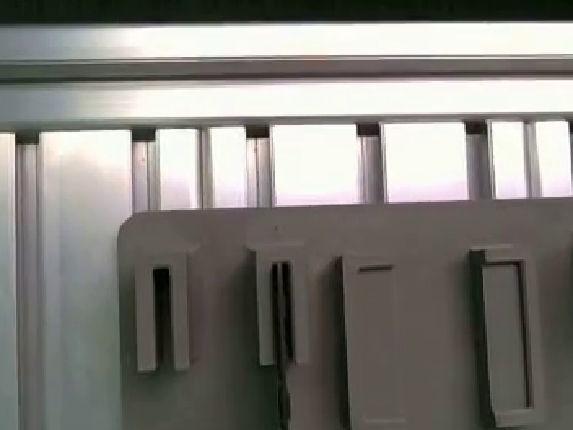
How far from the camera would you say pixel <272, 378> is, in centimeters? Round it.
Depth: 21 cm.

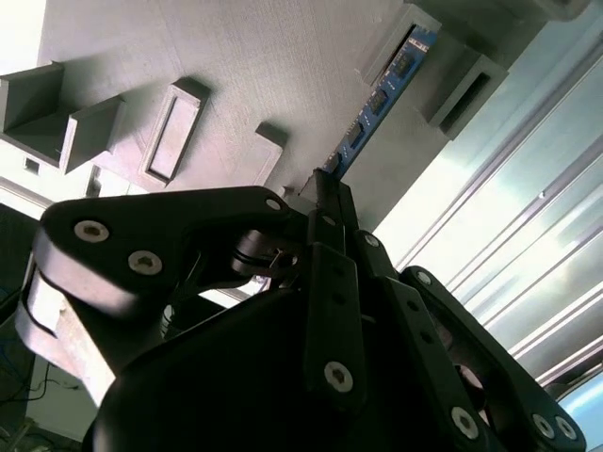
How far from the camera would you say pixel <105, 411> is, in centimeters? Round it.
Depth: 5 cm.

